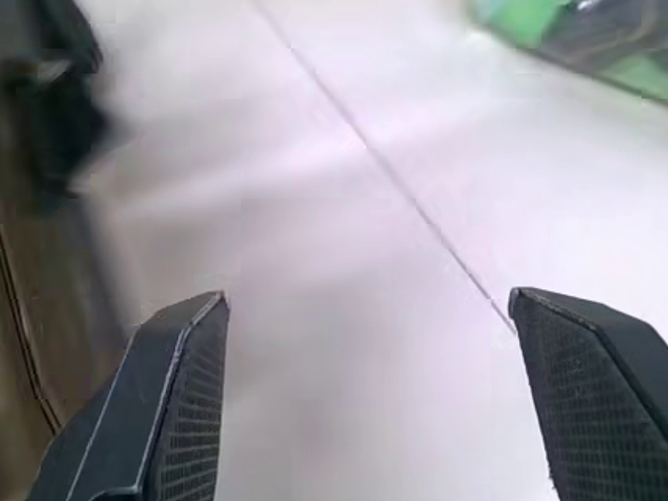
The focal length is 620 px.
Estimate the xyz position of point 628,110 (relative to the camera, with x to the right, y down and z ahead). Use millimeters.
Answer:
(191, -91, 420)

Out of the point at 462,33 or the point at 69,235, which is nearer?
the point at 69,235

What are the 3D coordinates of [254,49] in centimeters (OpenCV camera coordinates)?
(-4.4, -11.0, 33.9)

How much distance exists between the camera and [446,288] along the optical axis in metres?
0.291

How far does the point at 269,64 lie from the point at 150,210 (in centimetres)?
12.3

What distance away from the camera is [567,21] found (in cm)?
37.1

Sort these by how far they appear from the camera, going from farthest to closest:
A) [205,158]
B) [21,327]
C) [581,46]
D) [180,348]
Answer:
[581,46], [205,158], [21,327], [180,348]

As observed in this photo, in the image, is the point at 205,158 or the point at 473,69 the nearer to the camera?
the point at 205,158

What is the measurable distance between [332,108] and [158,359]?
0.909 ft

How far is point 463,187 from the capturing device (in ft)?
1.096

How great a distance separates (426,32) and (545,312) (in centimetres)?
34.1

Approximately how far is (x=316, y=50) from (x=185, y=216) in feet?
0.482

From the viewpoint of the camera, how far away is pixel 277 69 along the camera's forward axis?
33.6cm

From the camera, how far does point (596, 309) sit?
3.34 inches

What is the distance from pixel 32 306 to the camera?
0.696 feet

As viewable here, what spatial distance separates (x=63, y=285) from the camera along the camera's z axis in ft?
0.719

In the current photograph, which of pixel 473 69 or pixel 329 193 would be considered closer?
pixel 329 193

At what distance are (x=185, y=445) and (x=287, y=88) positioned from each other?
0.283 meters

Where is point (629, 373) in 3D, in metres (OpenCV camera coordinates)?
(0.033, 0.014, 0.071)

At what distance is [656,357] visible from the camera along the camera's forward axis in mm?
74

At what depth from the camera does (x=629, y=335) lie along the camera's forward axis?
0.078 meters

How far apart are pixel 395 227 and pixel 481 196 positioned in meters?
0.061

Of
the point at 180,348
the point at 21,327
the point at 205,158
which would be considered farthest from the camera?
the point at 205,158
